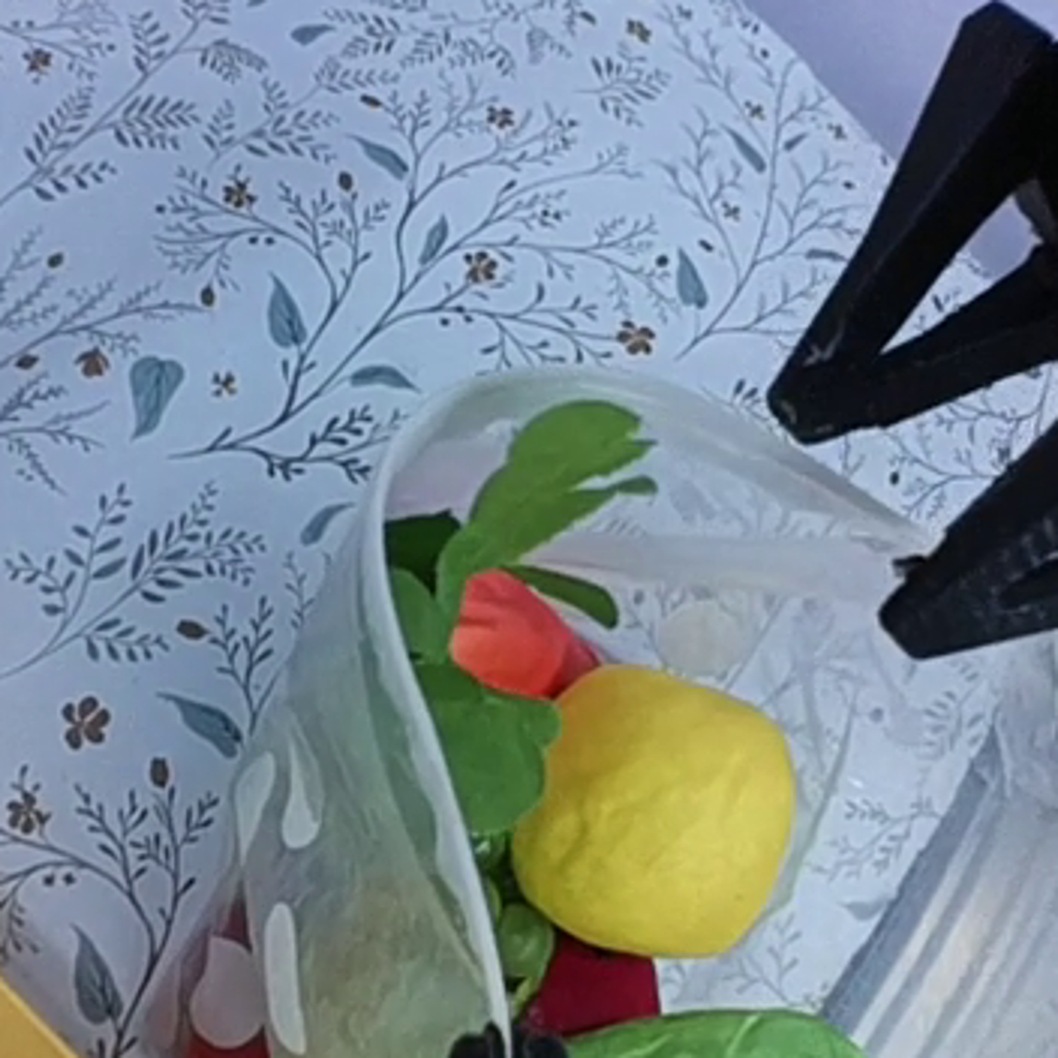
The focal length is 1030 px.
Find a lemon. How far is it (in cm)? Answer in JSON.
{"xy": [650, 852], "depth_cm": 22.7}
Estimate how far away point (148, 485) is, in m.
0.343
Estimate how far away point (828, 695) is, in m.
0.421
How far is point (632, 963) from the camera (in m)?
0.246
